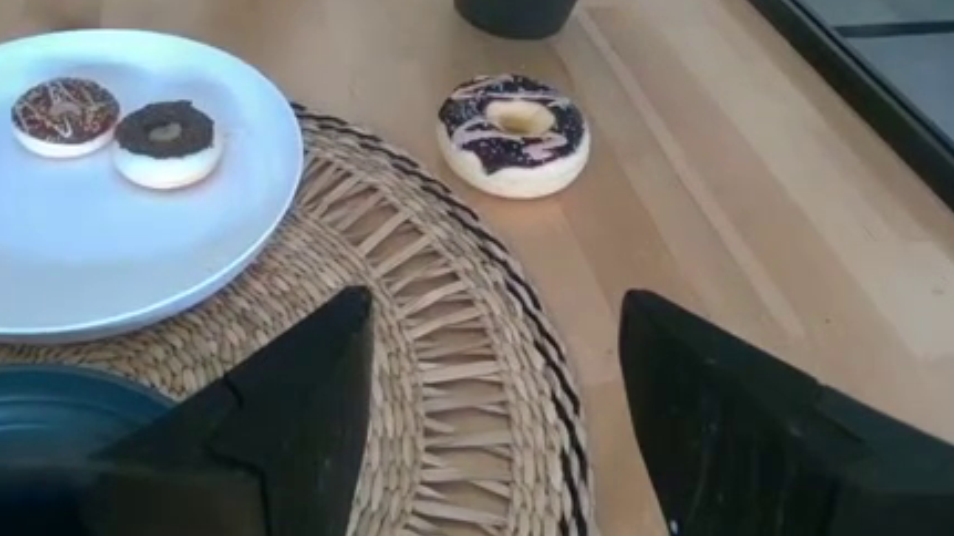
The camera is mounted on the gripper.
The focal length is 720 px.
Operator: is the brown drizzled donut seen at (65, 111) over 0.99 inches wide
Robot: Yes
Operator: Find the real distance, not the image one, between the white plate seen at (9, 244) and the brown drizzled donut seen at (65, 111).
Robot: 2.9 inches
